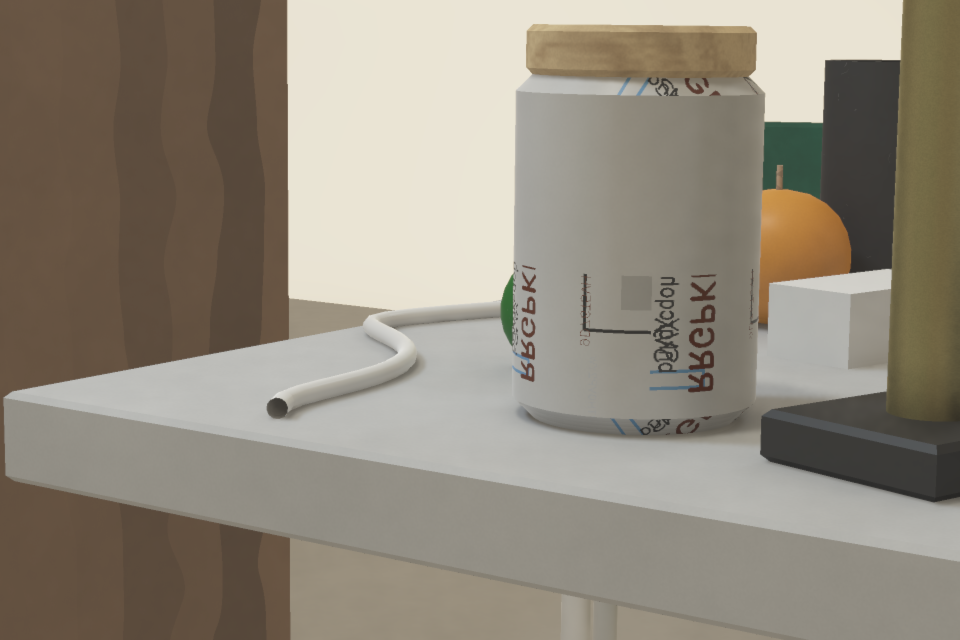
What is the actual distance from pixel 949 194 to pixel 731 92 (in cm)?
7.9

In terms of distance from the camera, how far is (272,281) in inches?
49.23

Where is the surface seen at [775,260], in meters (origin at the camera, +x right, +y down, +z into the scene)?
(0.117, -0.024, 0.770)

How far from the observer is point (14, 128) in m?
1.064

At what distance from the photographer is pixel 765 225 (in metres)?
0.774

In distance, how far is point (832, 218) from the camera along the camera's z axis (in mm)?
783

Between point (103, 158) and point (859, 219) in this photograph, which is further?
point (103, 158)

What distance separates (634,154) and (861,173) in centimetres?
27.4

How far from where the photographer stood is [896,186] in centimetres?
53.2

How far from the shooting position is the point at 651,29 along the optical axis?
0.560 m

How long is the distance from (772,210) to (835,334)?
0.305 feet

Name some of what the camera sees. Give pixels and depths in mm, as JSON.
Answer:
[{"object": "jar", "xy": [637, 227], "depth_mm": 565}]

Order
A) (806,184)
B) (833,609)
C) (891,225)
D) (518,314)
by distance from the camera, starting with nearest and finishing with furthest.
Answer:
(833,609)
(518,314)
(891,225)
(806,184)

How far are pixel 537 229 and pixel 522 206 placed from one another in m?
0.011

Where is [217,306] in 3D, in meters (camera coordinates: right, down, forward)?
(-0.163, -0.008, 1.210)

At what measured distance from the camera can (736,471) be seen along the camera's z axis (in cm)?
53.3

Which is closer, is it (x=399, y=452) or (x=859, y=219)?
(x=399, y=452)

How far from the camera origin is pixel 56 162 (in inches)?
42.96
